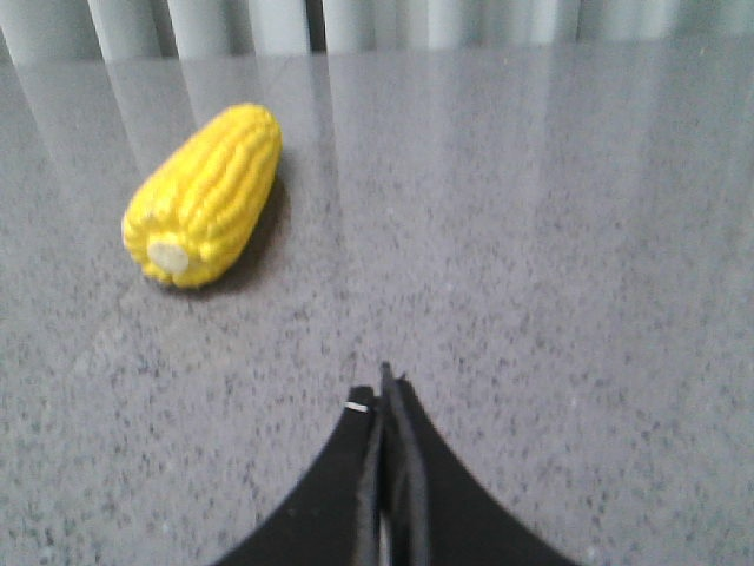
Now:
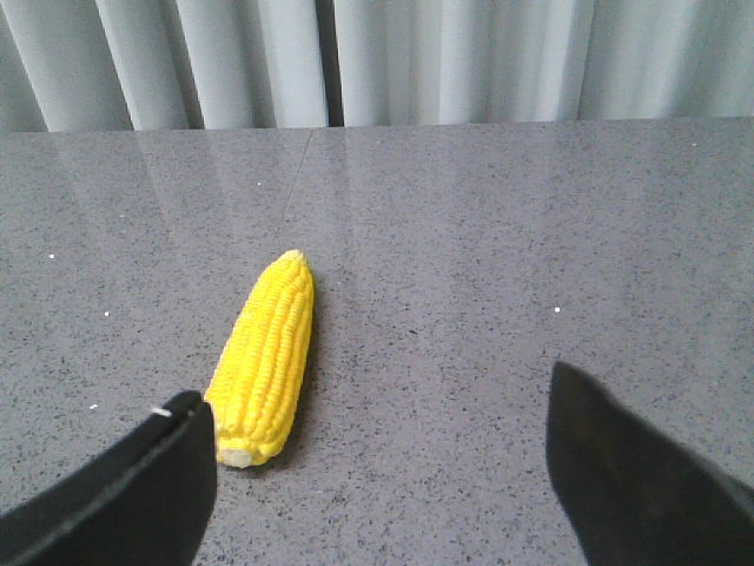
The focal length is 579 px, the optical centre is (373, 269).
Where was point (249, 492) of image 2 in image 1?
[187, 312]
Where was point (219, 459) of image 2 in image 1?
[151, 272]
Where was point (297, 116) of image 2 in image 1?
[277, 44]
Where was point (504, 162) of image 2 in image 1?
[499, 70]
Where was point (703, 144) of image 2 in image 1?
[712, 52]
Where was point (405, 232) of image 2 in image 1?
[390, 118]
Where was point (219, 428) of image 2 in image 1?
[147, 216]
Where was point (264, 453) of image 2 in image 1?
[206, 258]
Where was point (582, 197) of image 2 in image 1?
[585, 89]
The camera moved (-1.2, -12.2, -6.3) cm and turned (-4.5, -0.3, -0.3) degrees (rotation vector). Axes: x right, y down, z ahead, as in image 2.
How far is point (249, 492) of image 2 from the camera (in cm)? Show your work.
Match in image 1: (187, 312)
Lens distortion: small
With the camera's turn undone = (187, 312) rotated by (4.5, 0.3, 0.3) degrees = (191, 265)
Parallax in y = 265 - 492 = -227 px
Pixels from centre = 265 - 269 = -4 px
Depth = (focal length * move down - pixels from centre * move ahead) / parallax = (579 * (-12.2) - (-4) * (-6.3)) / (-227) = (-7063.8 - 25.2) / (-227) = -7089 / (-227) = 31.2 cm
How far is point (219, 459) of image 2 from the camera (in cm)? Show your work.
Match in image 1: (151, 272)
Lens distortion: small
With the camera's turn undone = (151, 272) rotated by (4.5, 0.3, 0.3) degrees = (154, 225)
Parallax in y = 225 - 459 = -234 px
Pixels from centre = 225 - 269 = -44 px
Depth = (focal length * move down - pixels from centre * move ahead) / parallax = (579 * (-12.2) - (-44) * (-6.3)) / (-234) = (-7063.8 - 277.2) / (-234) = -7341 / (-234) = 31.4 cm
